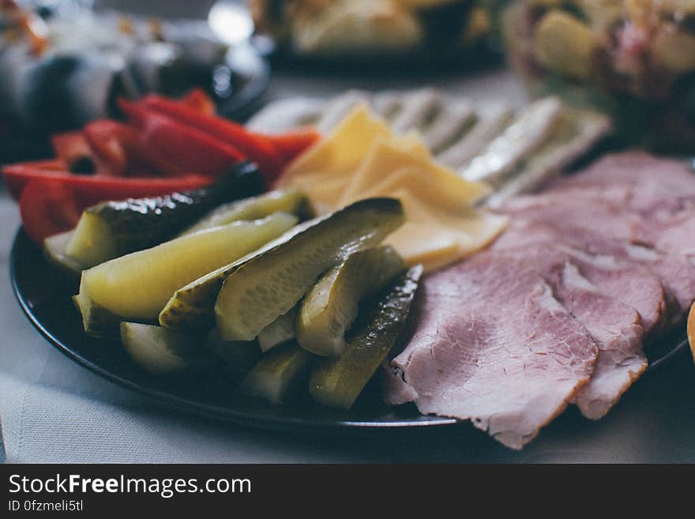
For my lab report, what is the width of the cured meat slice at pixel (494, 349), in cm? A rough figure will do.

6 centimeters

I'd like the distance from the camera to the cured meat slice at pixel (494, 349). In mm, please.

394 millimeters

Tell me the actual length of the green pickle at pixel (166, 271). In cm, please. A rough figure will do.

9 centimeters

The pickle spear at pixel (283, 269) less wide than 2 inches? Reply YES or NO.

YES

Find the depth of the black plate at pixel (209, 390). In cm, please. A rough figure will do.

38 centimeters

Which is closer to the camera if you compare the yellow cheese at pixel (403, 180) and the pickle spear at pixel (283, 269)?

The pickle spear

